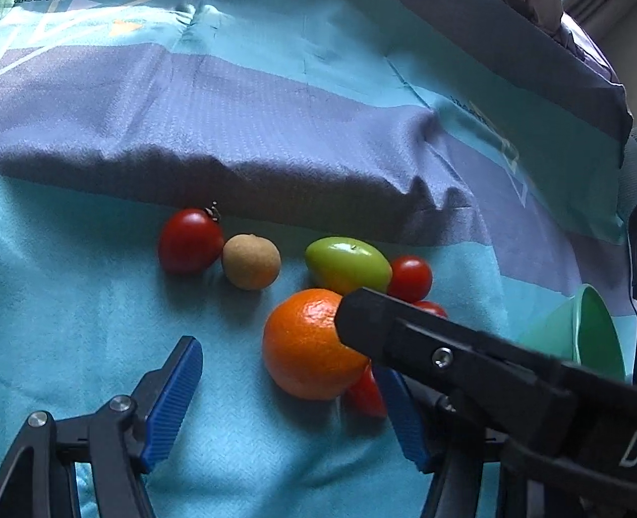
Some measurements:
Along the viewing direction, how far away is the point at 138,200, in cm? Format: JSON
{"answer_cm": 11.9}
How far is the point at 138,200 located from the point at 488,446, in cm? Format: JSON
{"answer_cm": 15.9}
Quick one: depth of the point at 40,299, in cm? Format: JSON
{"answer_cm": 9.1}
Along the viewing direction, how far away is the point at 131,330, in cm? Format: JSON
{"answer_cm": 11.1}
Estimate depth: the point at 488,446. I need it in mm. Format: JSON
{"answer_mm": 64}
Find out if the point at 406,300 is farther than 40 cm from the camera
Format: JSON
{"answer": false}
